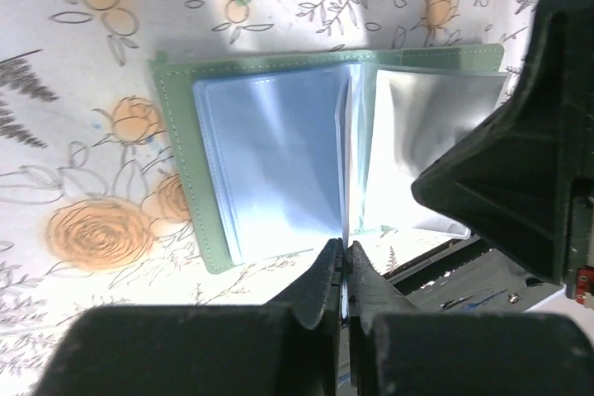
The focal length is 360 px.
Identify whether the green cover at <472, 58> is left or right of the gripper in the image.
Right!
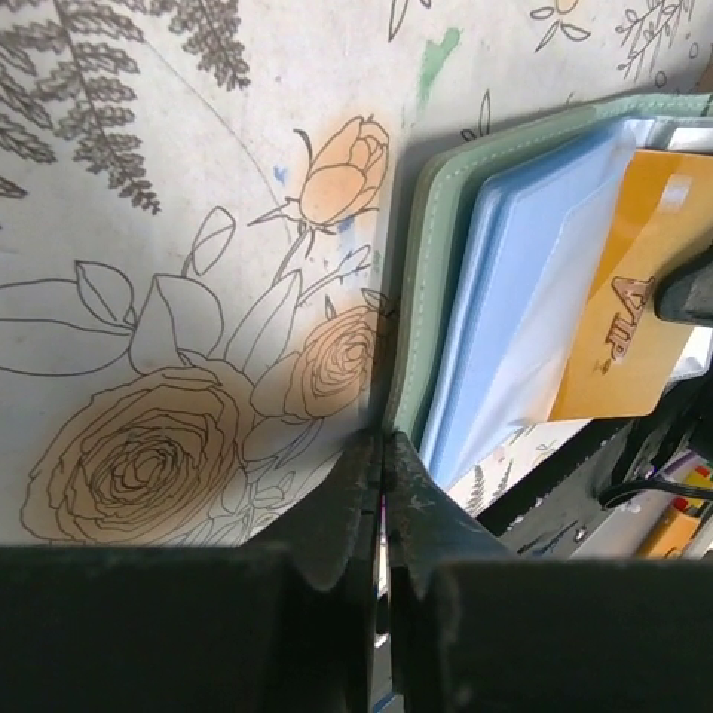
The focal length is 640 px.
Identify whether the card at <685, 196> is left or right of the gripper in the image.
Right!
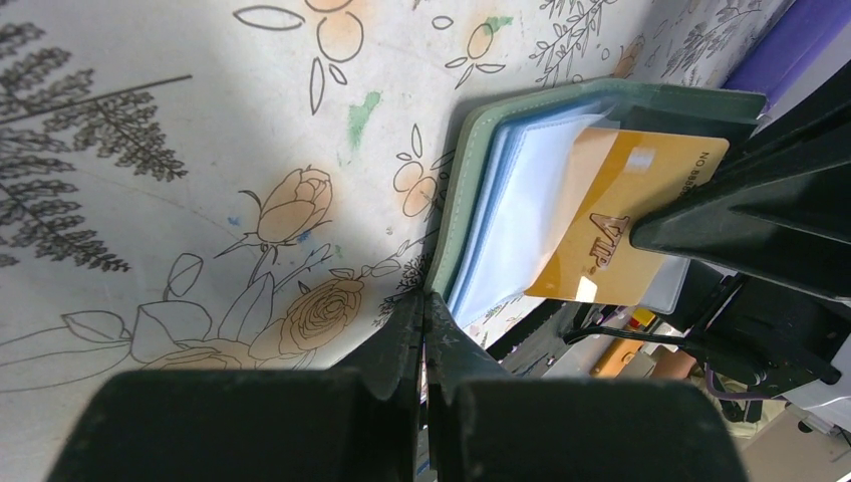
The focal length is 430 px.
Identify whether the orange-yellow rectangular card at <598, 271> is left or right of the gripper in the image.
Right!
